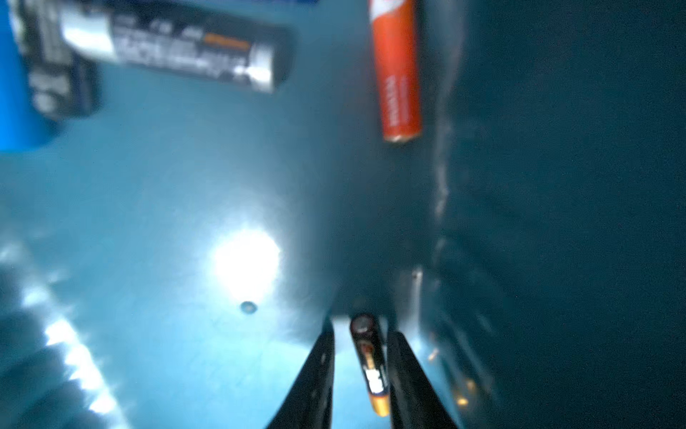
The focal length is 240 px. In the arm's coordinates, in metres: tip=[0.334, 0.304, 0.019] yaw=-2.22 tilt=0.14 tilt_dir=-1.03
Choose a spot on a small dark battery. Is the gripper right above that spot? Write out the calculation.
Small dark battery: at (365, 334)
Spot straight below the gripper: (361, 350)
Error right in the picture ~ 0.001 m
Error up in the picture ~ 0.009 m
Picture right, in the arm's axes = (cos(yaw), sin(yaw)) = (cos(-2.22), sin(-2.22)) = (-0.605, -0.797)
Picture up, in the arm's axes = (-sin(yaw), cos(yaw)) = (0.797, -0.605)
Move = error right * picture right + error up * picture up = 0.001 * (-0.605, -0.797) + 0.009 * (0.797, -0.605) = (0.007, -0.006) m
New position = tip + move = (0.334, 0.304) + (0.007, -0.006) = (0.341, 0.298) m
Length of the move = sqrt(0.007**2 + (-0.006)**2) = 0.009 m
Lined up (within 0.02 m)? 0.009 < 0.02, so yes
